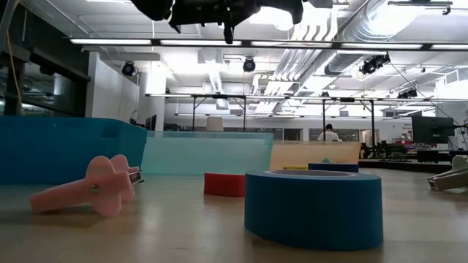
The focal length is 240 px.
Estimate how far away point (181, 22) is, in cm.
59.2
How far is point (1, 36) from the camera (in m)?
0.41
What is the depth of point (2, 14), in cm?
40.1
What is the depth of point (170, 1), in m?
0.55
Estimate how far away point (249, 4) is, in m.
0.55
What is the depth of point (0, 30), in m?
0.40
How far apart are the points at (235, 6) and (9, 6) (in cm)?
42.1
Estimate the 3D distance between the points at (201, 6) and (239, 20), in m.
0.10
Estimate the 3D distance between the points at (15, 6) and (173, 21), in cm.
29.3
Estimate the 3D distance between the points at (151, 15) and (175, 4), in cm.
6.5
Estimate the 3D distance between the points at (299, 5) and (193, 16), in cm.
25.4
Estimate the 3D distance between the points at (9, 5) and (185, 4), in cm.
32.5
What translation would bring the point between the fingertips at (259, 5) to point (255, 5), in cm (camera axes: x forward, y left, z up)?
-0.8, 1.1, -0.4
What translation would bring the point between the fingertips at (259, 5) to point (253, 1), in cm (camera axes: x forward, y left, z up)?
-0.8, 1.6, 0.6
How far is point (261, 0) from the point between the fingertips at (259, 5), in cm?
2.2
